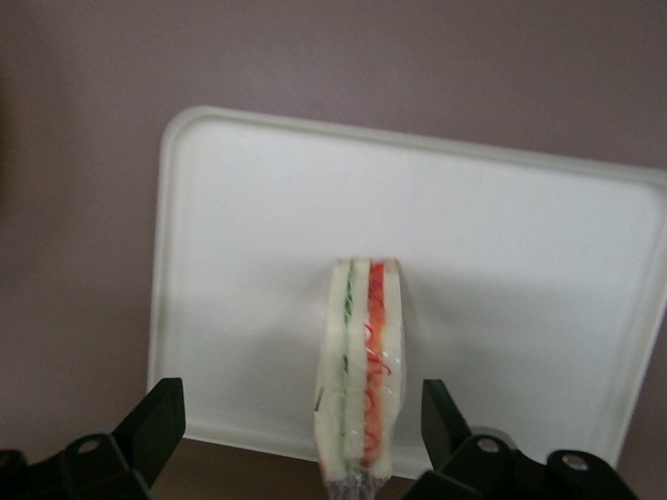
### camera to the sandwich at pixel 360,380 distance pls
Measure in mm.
256 millimetres

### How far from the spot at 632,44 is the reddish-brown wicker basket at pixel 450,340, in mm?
The camera can't see the reddish-brown wicker basket from here.

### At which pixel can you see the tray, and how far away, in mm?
261,208, 305 millimetres

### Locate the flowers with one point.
The camera can't see the flowers from here.

